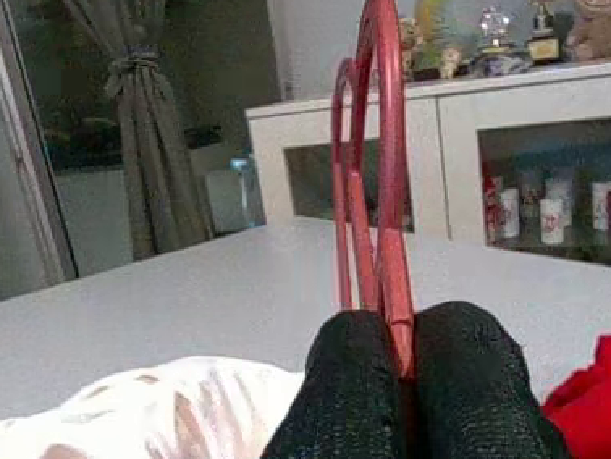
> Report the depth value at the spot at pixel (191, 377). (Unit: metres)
That's 0.375 metres.
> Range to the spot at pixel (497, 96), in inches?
It's 42.2 inches away.
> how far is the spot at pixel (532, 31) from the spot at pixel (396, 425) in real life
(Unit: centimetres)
Looks like 144.5 centimetres.
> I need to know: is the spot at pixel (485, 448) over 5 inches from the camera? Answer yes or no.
No.
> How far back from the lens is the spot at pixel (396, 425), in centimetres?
It's roughly 6.5 centimetres from the lens.
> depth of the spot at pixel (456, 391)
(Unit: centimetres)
Roughly 7.1 centimetres.
